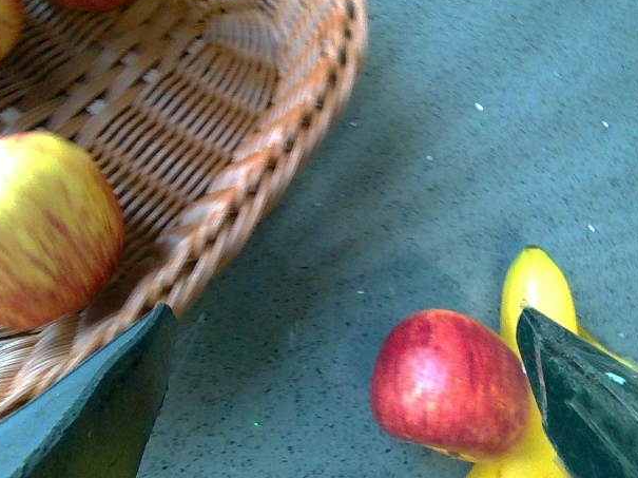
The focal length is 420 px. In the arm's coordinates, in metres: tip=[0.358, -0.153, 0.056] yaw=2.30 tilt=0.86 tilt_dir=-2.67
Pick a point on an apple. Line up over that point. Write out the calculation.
Apple: at (45, 222)
Going straight down, the gripper lands at: (241, 338)
Gap right in the picture ≈ -0.084 m
Gap up in the picture ≈ 0.034 m
Picture right, in the arm's axes = (cos(yaw), sin(yaw)) = (cos(2.30), sin(2.30)) = (-0.666, 0.746)
Picture up, in the arm's axes = (-sin(yaw), cos(yaw)) = (-0.746, -0.666)
Move = gap right × picture right + gap up × picture up = -0.084 × (-0.666, 0.746) + 0.034 × (-0.746, -0.666) = (0.031, -0.085) m
Target = tip + move = (0.358, -0.153) + (0.031, -0.085) = (0.389, -0.238) m
Distance to move = √(0.031² + (-0.085)²) = 0.090 m
Lined up already (within 0.02 m)? 0.090 ≥ 0.02, so no
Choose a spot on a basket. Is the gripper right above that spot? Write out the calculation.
Basket: at (200, 90)
Going straight down, the gripper lands at: (241, 338)
Gap right in the picture ≈ -0.036 m
Gap up in the picture ≈ 0.135 m
Picture right, in the arm's axes = (cos(yaw), sin(yaw)) = (cos(2.30), sin(2.30)) = (-0.666, 0.746)
Picture up, in the arm's axes = (-sin(yaw), cos(yaw)) = (-0.746, -0.666)
Move = gap right × picture right + gap up × picture up = -0.036 × (-0.666, 0.746) + 0.135 × (-0.746, -0.666) = (-0.077, -0.117) m
Target = tip + move = (0.358, -0.153) + (-0.077, -0.117) = (0.281, -0.270) m
Distance to move = √((-0.077)² + (-0.117)²) = 0.140 m
Lined up (within 0.02 m)? 0.140 ≥ 0.02, so no
